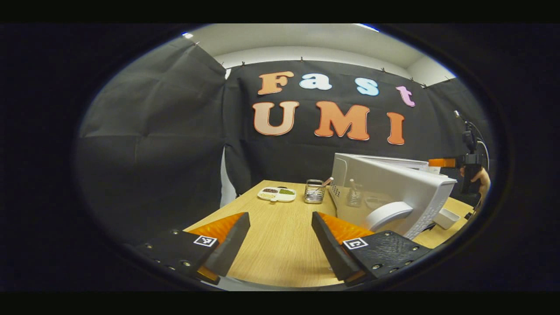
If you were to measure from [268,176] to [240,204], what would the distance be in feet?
1.632

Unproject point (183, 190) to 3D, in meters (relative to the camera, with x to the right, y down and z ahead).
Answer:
(-0.595, 0.216, 0.698)

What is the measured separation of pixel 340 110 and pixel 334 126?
13.2 centimetres

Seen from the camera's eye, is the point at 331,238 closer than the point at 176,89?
Yes

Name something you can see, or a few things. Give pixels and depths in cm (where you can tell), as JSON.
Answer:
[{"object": "wire holder", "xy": [314, 191]}, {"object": "small white box", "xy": [447, 218]}, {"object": "divided tray", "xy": [277, 194], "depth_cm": 62.7}, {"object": "oven", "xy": [385, 175]}]

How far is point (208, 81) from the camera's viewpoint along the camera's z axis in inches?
32.30

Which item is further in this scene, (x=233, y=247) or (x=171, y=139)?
(x=171, y=139)

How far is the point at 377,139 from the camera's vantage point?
76.4cm

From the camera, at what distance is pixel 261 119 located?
953 mm

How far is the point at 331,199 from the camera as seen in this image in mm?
610

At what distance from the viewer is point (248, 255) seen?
230 millimetres

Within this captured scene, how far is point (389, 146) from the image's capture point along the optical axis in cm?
74.7

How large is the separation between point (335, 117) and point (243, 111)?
0.677 metres

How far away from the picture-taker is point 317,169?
883 millimetres

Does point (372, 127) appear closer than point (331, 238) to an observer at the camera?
No

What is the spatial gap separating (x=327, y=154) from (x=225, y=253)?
0.859m

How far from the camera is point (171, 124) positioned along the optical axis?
1.934 feet

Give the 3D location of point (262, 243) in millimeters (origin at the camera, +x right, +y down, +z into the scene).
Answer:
(-42, 229, 280)
